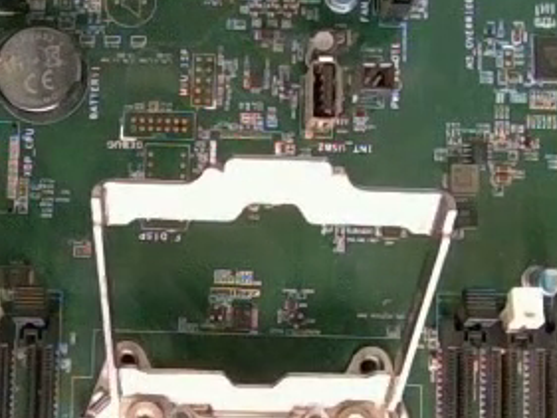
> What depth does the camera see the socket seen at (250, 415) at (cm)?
The socket seen at (250, 415) sits about 17.1cm away.
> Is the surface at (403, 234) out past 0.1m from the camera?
Yes
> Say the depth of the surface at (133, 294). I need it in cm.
I'd estimate 17.8cm.
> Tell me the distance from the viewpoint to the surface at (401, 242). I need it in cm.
Approximately 18.6cm.
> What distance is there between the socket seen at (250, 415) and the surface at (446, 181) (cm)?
Straight line: 7.1cm.
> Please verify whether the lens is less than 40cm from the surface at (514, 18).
Yes
